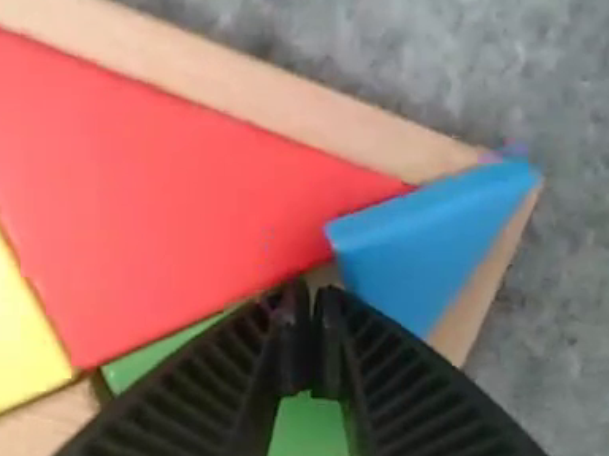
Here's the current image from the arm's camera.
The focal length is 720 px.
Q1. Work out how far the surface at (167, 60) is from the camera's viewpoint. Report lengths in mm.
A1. From the lens, the surface at (167, 60) is about 115 mm away.

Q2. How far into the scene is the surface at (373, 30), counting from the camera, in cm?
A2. Seen from the camera, the surface at (373, 30) lies at a depth of 12.5 cm.

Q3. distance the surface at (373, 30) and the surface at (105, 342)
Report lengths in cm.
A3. The real-world distance between the surface at (373, 30) and the surface at (105, 342) is approximately 7.2 cm.

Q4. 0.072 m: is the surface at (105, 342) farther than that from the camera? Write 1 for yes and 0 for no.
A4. 1

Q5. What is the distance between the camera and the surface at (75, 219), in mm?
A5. The camera is separated from the surface at (75, 219) by 123 mm.

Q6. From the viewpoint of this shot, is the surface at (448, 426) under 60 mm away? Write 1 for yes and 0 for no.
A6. 0

